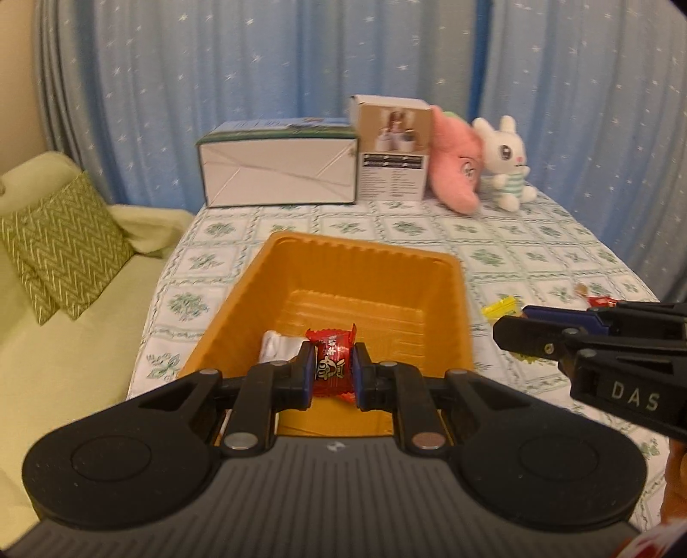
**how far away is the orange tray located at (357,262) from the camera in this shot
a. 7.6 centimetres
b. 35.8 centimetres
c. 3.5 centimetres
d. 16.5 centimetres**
b

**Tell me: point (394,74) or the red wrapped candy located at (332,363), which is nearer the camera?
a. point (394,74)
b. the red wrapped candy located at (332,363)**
b

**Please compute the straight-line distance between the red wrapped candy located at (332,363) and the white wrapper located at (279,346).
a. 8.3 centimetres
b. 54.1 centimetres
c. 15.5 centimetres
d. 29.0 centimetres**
c

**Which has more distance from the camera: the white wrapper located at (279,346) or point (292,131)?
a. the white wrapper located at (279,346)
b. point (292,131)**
b

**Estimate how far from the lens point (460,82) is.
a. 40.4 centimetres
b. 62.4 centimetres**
b

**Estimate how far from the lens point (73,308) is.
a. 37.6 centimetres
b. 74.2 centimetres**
b

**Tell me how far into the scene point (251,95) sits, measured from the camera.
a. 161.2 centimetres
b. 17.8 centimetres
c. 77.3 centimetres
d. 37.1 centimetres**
c

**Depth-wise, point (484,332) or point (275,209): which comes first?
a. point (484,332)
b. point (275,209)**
a

